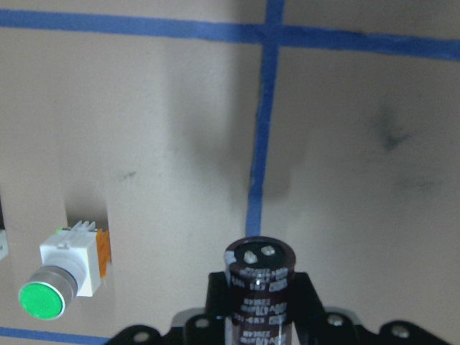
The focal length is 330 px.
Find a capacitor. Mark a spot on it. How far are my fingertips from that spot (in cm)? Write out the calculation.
Where the fingertips would meet: at (257, 293), depth ≈ 16.0 cm
Capacitor: at (259, 261), depth ≈ 13.2 cm
Forward = object depth − fingertip depth = 13.2 − 16.0 = -2.8 cm
Right of the fingertips ≈ -0.1 cm
Down from the fingertips ≈ -2.3 cm
Total distance = √(forward² + right² + down²) = √((-2.8)² + (-0.1)² + (-2.3)²) = 3.6 cm
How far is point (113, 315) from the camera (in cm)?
26.4
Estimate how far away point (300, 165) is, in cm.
21.4
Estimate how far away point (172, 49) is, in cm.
19.6
